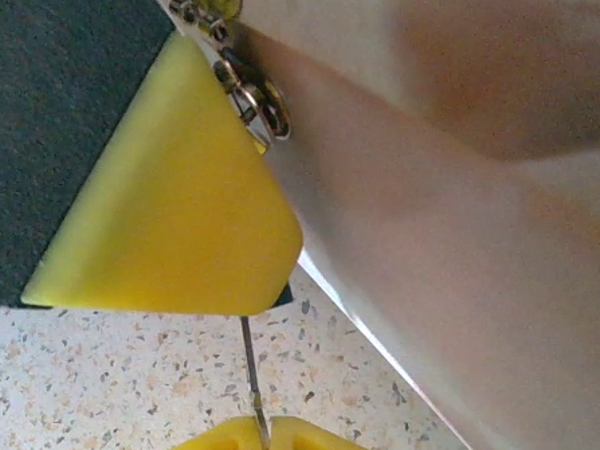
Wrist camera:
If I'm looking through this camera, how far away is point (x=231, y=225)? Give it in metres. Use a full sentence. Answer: Point (x=231, y=225) lies at roughly 0.072 metres from the camera.
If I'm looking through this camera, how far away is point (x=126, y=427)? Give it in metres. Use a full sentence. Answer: Point (x=126, y=427) lies at roughly 0.166 metres from the camera.
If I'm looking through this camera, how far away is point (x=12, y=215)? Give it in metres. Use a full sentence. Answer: Point (x=12, y=215) lies at roughly 0.055 metres from the camera.
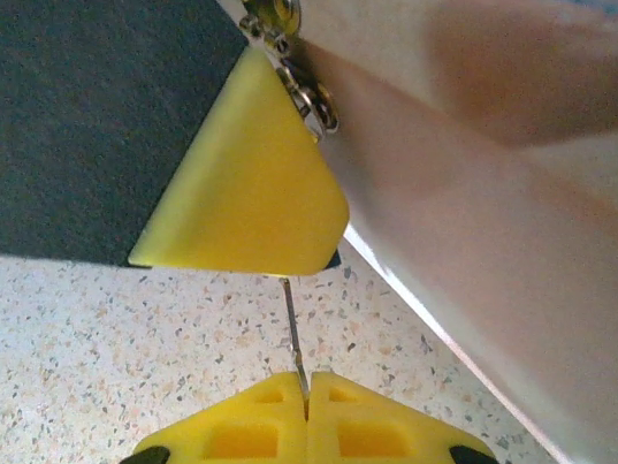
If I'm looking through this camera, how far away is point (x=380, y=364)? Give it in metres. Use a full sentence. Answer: Point (x=380, y=364) lies at roughly 0.158 metres from the camera.
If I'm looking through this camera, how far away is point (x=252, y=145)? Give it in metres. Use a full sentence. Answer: Point (x=252, y=145) lies at roughly 0.067 metres from the camera.
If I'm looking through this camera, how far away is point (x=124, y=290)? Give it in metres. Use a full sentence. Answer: Point (x=124, y=290) lies at roughly 0.208 metres from the camera.
